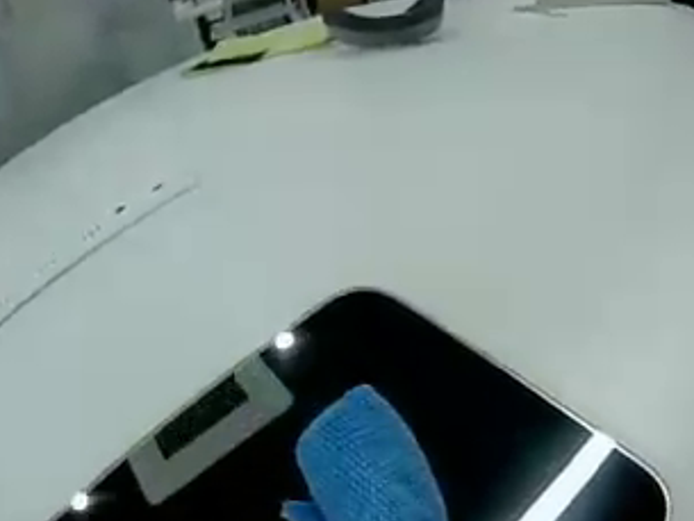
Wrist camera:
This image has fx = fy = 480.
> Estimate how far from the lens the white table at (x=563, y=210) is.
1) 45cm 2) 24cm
2
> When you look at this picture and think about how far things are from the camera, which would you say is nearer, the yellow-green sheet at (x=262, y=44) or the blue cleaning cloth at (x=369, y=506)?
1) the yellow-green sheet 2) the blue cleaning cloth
2
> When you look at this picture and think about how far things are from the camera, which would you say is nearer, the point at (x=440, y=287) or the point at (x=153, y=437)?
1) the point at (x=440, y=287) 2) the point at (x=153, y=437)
2
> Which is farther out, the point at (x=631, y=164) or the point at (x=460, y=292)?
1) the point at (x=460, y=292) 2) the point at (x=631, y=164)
2
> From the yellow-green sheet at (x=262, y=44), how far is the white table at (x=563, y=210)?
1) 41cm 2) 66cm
2
